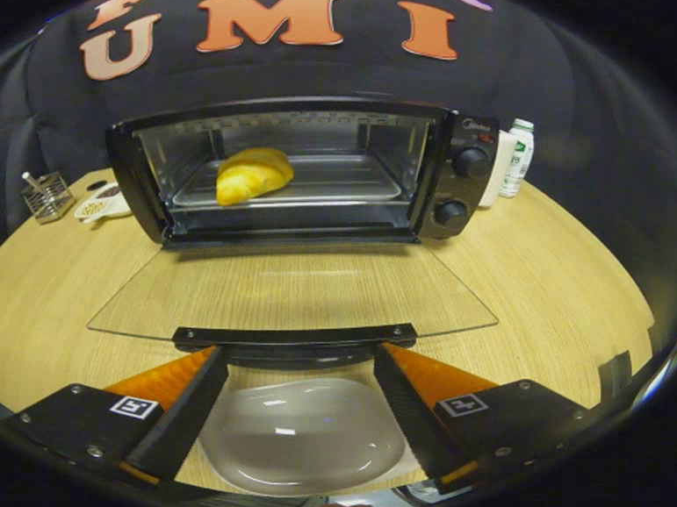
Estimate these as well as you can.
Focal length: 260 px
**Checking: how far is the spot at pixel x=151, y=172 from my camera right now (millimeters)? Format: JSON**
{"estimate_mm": 197}

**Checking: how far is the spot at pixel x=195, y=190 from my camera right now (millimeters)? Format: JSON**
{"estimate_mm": 272}

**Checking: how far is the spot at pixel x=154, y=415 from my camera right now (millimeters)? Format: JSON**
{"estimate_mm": 57}

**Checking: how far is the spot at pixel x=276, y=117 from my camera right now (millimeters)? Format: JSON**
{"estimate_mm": 188}

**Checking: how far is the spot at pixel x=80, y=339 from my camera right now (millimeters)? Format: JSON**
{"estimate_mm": 150}

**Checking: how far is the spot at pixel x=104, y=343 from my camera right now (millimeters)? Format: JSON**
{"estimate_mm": 162}

